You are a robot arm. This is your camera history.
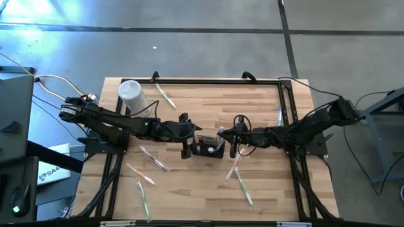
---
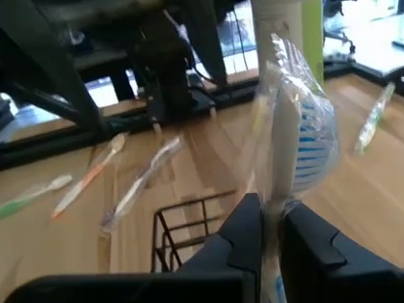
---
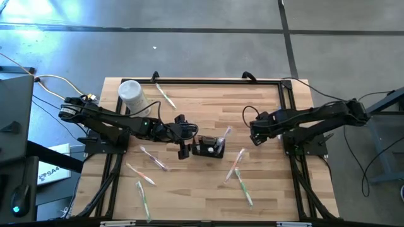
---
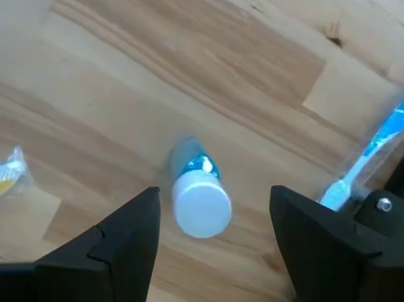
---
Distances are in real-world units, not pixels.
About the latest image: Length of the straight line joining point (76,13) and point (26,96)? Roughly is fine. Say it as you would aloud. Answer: six centimetres
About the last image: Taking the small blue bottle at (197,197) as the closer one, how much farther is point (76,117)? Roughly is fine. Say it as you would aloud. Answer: seven centimetres
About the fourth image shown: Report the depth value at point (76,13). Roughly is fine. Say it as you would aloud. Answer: seventeen centimetres
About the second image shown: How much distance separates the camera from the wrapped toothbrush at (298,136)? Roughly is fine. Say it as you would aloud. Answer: eight centimetres
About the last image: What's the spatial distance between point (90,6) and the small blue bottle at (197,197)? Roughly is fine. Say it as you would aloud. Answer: fourteen centimetres
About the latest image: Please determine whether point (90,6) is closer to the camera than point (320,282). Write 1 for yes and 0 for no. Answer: 0
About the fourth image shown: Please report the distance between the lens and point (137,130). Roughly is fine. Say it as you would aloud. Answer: nineteen centimetres
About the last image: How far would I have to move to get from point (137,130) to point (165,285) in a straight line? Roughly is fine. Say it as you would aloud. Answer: eleven centimetres
